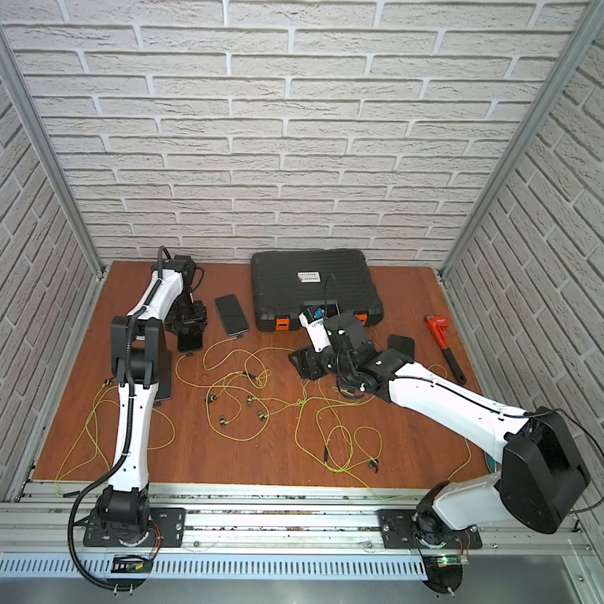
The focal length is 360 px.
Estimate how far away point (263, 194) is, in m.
1.059
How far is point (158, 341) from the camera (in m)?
0.666
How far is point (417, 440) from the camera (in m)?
0.881
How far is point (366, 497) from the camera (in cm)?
82.5
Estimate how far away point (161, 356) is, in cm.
68.4
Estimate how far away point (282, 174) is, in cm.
101.1
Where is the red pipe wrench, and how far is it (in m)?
(438, 323), 1.077 m
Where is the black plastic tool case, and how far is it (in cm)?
(342, 281), 111.0 cm
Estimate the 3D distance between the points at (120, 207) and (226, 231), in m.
0.326
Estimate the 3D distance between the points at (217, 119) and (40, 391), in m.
0.826
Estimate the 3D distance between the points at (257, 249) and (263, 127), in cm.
39.6
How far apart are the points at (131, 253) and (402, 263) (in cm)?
92.4
